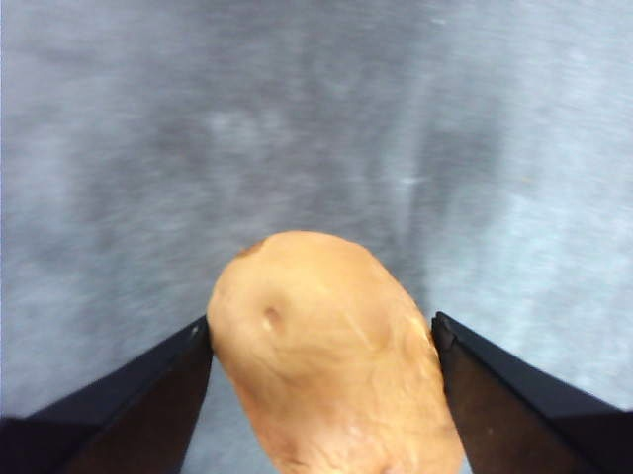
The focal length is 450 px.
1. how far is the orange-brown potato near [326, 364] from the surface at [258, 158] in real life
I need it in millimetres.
79 mm.
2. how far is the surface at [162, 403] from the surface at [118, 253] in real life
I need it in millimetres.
67 mm.
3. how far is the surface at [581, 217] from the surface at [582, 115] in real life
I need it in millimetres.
42 mm.
